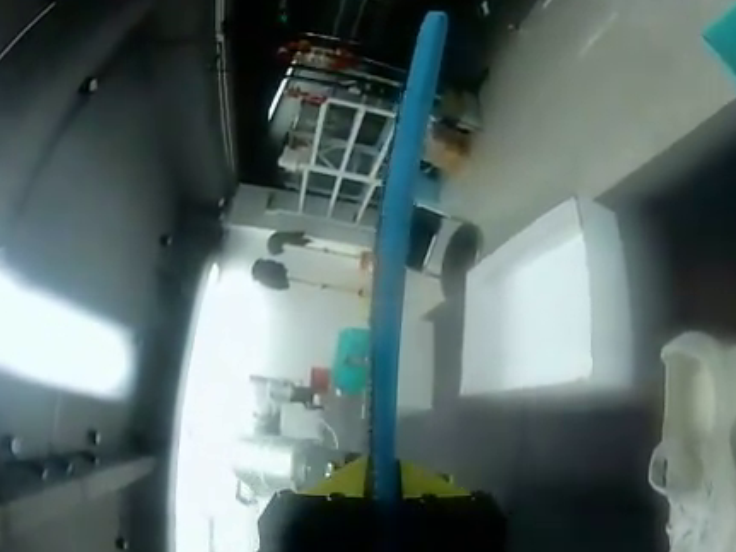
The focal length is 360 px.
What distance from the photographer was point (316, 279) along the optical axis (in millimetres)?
4893

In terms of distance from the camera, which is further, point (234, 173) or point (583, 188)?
point (234, 173)

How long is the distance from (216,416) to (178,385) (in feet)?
2.183

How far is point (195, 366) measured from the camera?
14.113 ft

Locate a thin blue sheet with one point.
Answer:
[390, 255]

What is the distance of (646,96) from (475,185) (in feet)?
5.904

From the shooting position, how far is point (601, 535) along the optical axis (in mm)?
337

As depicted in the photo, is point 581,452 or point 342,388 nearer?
point 581,452

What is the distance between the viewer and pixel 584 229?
17.96 inches

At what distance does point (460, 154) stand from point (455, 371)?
267.1 centimetres

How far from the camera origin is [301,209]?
5.016 meters

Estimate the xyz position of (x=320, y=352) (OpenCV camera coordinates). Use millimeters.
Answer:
(-629, 987, 4581)

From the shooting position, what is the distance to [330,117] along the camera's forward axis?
3.748 m

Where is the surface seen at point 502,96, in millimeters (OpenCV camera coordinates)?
(1099, -1563, 2644)

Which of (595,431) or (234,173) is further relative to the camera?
(234,173)

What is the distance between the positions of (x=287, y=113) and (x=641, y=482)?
5.214 meters

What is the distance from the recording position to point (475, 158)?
9.942 ft

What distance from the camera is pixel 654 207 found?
0.412 meters
